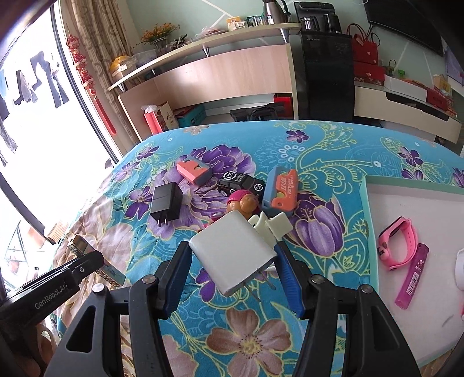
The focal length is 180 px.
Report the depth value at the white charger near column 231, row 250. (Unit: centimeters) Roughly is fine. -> 10 centimeters
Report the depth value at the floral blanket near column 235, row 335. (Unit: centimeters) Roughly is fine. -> 13 centimeters
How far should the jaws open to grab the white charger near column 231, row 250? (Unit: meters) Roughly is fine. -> 0.04 meters
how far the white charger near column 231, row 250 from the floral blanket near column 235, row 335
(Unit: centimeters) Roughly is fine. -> 10 centimeters
